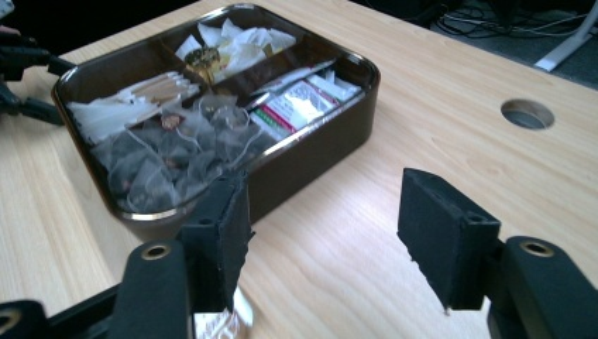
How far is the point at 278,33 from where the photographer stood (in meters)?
0.366

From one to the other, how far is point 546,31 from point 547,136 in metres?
1.789

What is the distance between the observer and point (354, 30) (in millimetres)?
459

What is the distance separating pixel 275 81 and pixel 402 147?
14.4 centimetres

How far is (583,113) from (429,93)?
152 millimetres

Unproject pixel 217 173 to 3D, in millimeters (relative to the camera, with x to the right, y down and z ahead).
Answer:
(-65, 3, 247)

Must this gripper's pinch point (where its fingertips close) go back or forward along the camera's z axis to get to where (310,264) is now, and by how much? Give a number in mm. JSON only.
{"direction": "forward", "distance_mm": 124}

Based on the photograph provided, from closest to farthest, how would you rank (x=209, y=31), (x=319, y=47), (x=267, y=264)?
(x=267, y=264), (x=319, y=47), (x=209, y=31)

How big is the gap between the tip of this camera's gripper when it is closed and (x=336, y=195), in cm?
16.5

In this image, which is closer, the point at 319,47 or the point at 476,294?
the point at 476,294

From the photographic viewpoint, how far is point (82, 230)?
27.1 cm

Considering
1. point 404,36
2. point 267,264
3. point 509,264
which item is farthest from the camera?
point 404,36

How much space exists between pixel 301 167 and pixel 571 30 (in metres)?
2.037

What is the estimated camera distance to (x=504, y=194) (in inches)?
10.35

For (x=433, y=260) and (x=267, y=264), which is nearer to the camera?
(x=433, y=260)

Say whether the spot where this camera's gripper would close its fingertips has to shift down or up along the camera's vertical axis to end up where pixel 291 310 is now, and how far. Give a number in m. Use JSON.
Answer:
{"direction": "down", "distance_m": 0.093}

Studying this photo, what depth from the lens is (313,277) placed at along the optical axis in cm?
23.0

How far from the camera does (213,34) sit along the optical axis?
38.1 cm

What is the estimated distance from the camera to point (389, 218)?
0.257 meters

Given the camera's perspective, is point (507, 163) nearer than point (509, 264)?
No

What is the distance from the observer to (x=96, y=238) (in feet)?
0.870

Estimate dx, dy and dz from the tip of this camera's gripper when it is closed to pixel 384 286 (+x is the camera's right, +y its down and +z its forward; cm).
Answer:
(5.4, 7.8, 11.0)

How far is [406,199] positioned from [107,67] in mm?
371

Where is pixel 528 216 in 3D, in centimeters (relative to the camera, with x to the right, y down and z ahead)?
(18.8, 3.9, 24.8)

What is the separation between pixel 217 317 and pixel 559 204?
287 mm

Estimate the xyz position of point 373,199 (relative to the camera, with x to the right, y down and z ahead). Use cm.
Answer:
(6.5, 2.7, 26.9)

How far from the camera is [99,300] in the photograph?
6.2 cm
